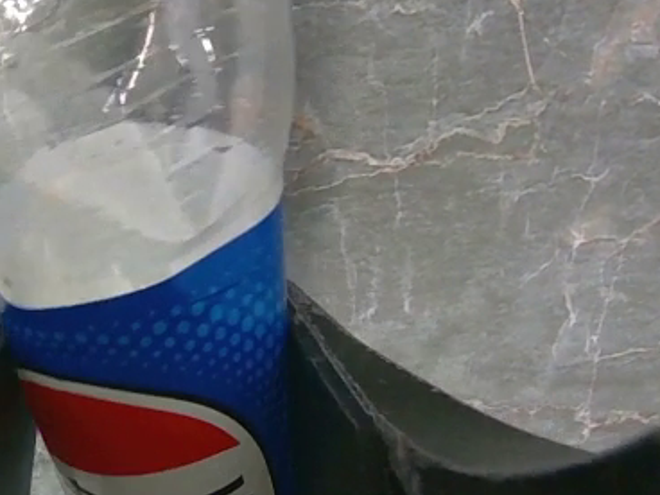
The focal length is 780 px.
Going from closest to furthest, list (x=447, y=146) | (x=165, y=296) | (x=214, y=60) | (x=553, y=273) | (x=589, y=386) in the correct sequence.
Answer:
(x=165, y=296)
(x=214, y=60)
(x=447, y=146)
(x=553, y=273)
(x=589, y=386)

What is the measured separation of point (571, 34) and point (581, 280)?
6.0 centimetres

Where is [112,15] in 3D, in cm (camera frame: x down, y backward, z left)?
(-4.1, -13.0, 3.8)

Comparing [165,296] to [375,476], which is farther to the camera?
[165,296]

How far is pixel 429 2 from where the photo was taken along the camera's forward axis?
0.153 metres

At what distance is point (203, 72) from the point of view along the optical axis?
14.0 centimetres

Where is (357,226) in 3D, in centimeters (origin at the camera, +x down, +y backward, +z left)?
(-0.5, -17.2, -0.5)

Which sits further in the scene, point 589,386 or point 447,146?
point 589,386

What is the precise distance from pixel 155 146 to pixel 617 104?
0.113 metres

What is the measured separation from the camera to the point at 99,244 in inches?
3.75

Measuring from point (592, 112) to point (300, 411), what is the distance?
0.324 feet

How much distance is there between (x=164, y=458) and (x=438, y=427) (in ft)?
0.137

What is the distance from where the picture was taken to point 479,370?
7.94 inches

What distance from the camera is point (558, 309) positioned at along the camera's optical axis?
199mm

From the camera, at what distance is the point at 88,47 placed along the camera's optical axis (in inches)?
5.14

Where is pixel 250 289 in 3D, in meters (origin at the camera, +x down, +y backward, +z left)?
(0.006, -0.106, 0.011)

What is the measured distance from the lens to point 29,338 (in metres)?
0.100

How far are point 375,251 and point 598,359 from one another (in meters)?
0.070

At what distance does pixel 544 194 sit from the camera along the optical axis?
182 millimetres

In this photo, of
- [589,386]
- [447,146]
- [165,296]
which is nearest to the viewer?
[165,296]

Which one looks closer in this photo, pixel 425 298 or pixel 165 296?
pixel 165 296

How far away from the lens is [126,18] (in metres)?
0.132

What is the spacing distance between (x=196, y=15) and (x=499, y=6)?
0.060 metres
